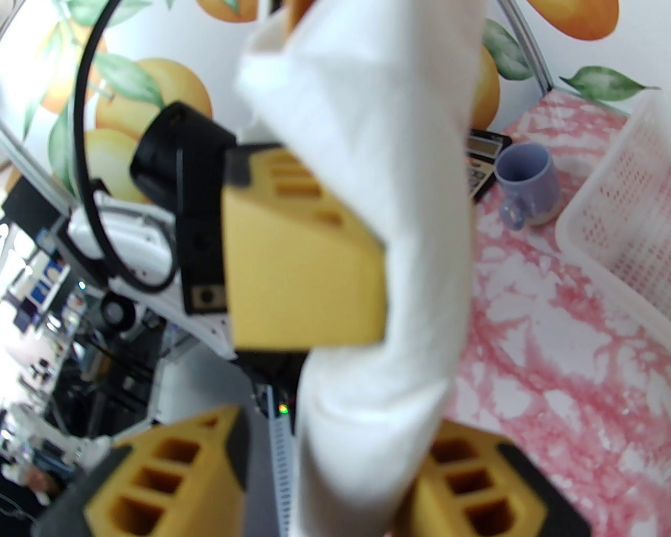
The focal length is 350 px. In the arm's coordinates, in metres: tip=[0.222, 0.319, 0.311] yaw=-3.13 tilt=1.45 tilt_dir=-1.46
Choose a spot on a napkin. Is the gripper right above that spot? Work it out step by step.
Napkin: at (367, 92)
Spot straight below the gripper: (502, 501)
Error right in the image ≈ 0.054 m, ignoring height (the point only appears left of the landing spot because of the viewpoint)
Error up in the image ≈ 0.007 m
Image right, in the arm's axes = (cos(yaw), sin(yaw)) = (cos(-3.13), sin(-3.13)) = (-1.000, -0.012)
Image up, in the arm's axes = (-sin(yaw), cos(yaw)) = (0.012, -1.000)
Move = error right × image right + error up × image up = 0.054 × (-1.000, -0.012) + 0.007 × (0.012, -1.000) = (-0.054, -0.008) m
Goal = tip + move = (0.222, 0.319) + (-0.054, -0.008) = (0.168, 0.311) m
Distance to move = √((-0.054)² + (-0.008)²) = 0.055 m
Lined up (within 0.02 m)? 0.055 ≥ 0.02, so no
